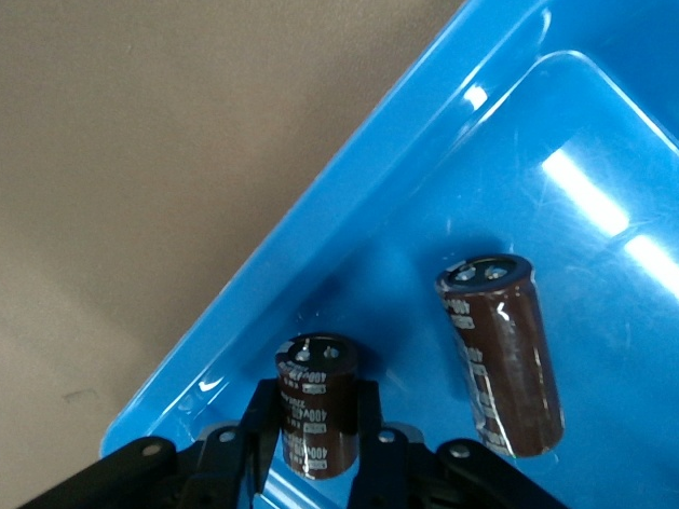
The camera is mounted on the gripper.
real distance pixel x=521, y=42 to pixel x=621, y=42 - 1.2 in
depth to pixel x=512, y=167 - 5.1 in
closer: pixel x=77, y=176 or pixel x=521, y=42 - pixel x=521, y=42
pixel x=621, y=42 observed depth - 4.2 in
less depth (pixel x=430, y=477 vs pixel x=367, y=312) - pixel x=430, y=477
depth of pixel x=82, y=174 - 6.3 in
3D dist pixel x=512, y=167 to pixel x=77, y=176 - 6.2 in
d(pixel x=367, y=312, pixel x=82, y=174) - 4.7 in
